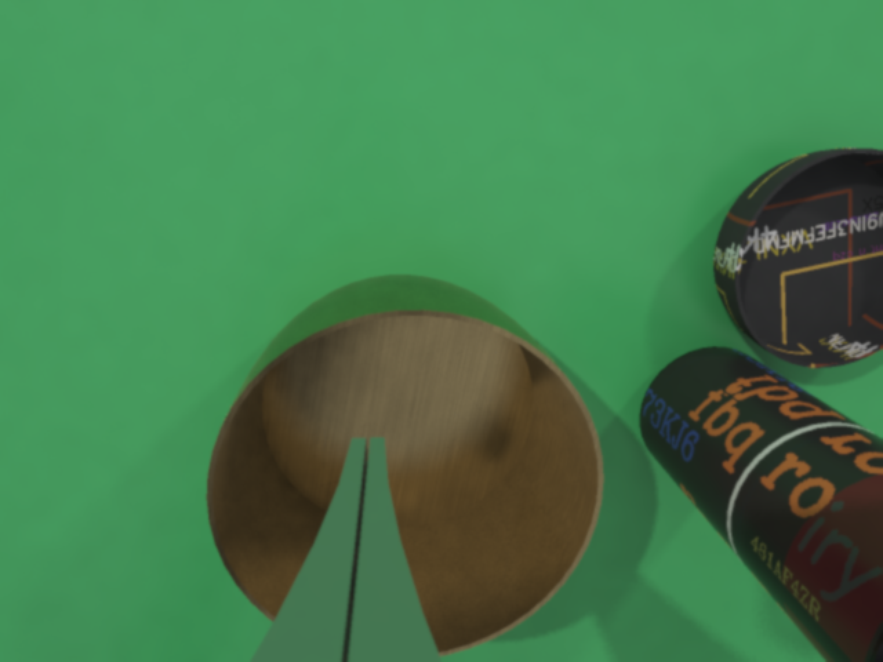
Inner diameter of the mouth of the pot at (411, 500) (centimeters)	10.8
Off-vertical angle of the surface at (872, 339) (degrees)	3
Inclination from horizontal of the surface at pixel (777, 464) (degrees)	90
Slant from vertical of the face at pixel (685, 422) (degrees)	0
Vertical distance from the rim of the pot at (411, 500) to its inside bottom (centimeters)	6.1
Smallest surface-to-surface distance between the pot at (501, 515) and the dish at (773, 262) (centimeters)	6.8
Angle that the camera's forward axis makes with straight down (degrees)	18
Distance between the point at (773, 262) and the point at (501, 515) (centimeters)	13.5
